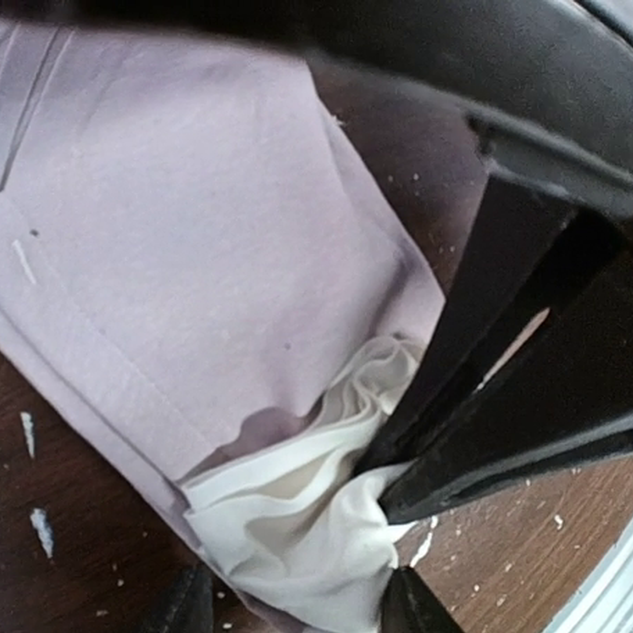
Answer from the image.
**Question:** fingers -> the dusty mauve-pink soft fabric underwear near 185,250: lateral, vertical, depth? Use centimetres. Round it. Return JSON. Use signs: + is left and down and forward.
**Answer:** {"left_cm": 3, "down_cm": -6, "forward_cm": 4}

